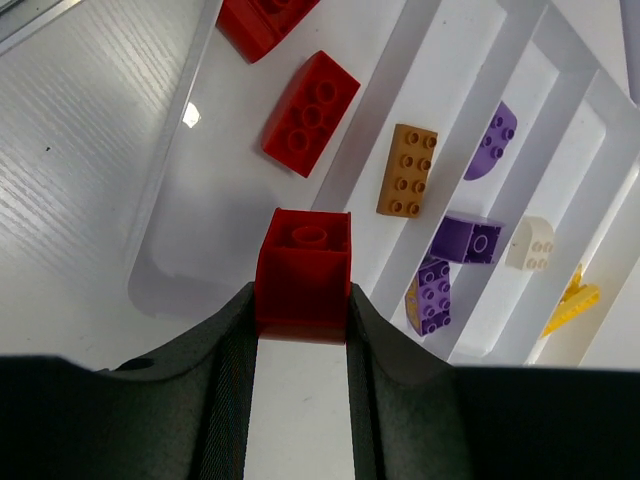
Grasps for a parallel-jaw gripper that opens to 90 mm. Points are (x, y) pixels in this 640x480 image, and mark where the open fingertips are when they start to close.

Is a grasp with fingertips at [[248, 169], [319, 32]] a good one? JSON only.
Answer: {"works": true}

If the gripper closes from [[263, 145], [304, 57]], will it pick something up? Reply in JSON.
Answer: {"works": false, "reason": "too_narrow"}

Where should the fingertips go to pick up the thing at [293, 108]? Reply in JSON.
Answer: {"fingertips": [[264, 87], [335, 139]]}

